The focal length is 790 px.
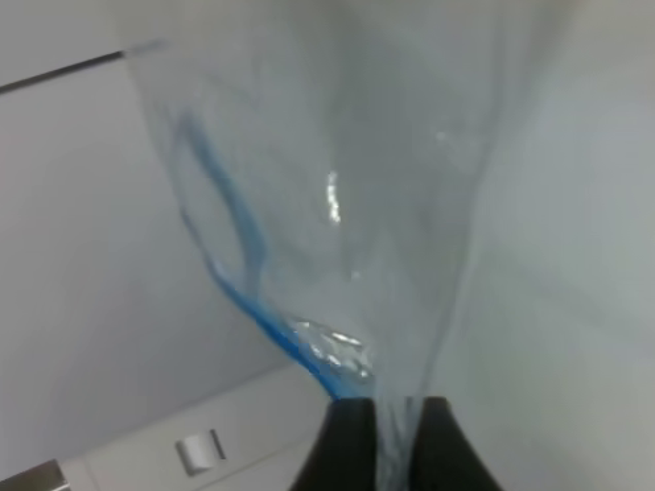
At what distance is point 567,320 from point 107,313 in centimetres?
57.5

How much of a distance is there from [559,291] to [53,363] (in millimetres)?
620

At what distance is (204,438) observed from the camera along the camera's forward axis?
1.296 m

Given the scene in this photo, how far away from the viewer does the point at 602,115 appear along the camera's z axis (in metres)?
0.234

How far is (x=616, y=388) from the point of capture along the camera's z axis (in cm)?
27.7

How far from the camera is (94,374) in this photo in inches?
32.17

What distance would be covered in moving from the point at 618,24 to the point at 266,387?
3.619ft

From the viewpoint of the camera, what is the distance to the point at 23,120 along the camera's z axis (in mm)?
660

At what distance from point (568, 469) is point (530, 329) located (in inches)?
2.56

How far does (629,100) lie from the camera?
220 mm

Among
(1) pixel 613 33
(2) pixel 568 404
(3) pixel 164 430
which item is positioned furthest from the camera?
(3) pixel 164 430

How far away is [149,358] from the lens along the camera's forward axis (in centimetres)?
83.0

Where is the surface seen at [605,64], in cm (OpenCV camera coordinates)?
(7.9, -5.1, 22.5)

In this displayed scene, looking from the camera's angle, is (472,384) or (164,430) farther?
(164,430)

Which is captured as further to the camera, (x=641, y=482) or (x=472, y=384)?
(x=472, y=384)

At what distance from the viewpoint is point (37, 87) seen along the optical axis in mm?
648

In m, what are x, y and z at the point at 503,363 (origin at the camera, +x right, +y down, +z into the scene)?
(0.081, 0.054, 0.361)

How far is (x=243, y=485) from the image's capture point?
4.488 feet

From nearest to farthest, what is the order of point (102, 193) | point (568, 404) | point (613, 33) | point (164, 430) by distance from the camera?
point (613, 33) < point (568, 404) < point (102, 193) < point (164, 430)

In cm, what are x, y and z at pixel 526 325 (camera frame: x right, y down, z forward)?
(8.2, 3.3, 32.6)

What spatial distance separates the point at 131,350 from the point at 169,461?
0.538 metres

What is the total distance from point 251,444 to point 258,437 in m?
0.016

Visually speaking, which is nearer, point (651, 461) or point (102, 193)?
point (651, 461)
